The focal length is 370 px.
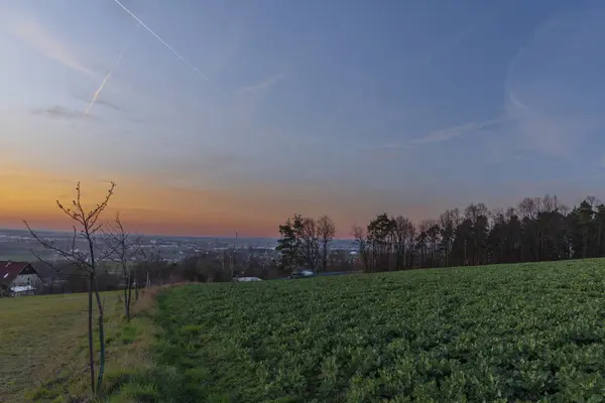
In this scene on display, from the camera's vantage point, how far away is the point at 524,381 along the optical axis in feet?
14.4

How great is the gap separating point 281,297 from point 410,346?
10716 mm

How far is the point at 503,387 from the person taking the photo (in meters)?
4.28

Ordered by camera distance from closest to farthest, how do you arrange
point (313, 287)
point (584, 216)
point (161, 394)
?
point (161, 394) < point (313, 287) < point (584, 216)

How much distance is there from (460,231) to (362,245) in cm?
1647

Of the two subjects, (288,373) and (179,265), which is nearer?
(288,373)

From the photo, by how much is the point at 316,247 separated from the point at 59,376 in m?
62.2

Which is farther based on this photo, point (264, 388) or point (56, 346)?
point (56, 346)

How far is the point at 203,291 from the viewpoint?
2467 centimetres

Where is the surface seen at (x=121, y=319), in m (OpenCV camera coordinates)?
(-6.97, 4.56, 14.30)

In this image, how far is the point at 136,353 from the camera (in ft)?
26.3

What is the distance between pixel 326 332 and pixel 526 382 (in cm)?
464

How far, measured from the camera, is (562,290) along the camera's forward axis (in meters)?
11.1

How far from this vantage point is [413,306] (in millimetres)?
10867

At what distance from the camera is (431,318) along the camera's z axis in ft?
28.2

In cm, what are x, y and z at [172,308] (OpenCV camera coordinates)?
(-614, 509, 1758)

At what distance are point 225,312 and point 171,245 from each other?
28.5m

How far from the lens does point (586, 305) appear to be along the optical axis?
8.23 meters

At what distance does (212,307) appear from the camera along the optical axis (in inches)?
618

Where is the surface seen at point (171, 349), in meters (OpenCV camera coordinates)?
(-3.16, 3.58, 8.99)

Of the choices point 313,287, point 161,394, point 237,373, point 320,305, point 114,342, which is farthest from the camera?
point 313,287

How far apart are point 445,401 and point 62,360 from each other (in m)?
9.64

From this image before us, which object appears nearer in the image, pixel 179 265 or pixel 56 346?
pixel 56 346
